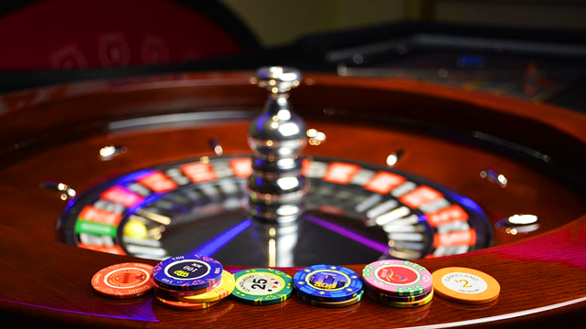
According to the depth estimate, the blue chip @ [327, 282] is 59.8 cm from the camera.
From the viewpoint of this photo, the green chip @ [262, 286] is 59.7 cm away.
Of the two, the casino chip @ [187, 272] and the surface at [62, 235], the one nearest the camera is the casino chip @ [187, 272].
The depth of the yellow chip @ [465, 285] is 60.1 cm.
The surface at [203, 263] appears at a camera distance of 61.5 cm.
